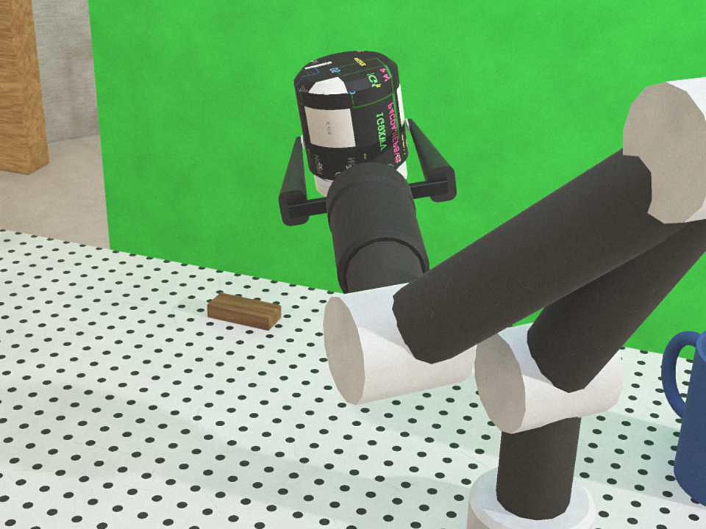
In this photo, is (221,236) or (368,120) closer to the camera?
(368,120)

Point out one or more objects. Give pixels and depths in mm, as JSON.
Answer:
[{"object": "jar", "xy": [351, 114], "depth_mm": 788}]

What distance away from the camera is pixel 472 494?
65.6cm

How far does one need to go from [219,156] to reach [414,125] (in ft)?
1.575

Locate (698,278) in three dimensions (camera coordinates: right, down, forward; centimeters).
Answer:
(35.2, 1.5, 110.6)

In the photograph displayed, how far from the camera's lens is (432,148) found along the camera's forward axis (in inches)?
29.83

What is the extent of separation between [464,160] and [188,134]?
327 millimetres

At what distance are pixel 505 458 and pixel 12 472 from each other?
0.329 m

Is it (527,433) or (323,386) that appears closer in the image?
(527,433)

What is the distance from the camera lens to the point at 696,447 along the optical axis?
2.286 feet

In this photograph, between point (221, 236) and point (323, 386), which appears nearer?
point (323, 386)

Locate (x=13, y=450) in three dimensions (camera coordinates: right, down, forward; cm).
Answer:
(-23.2, 12.7, 74.2)

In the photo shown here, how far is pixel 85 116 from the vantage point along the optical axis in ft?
10.795

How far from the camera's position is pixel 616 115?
1.066 meters

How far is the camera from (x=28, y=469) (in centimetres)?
72.3

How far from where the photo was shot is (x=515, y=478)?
24.68 inches

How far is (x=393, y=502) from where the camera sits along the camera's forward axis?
700 mm

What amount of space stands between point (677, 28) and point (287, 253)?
0.502 m
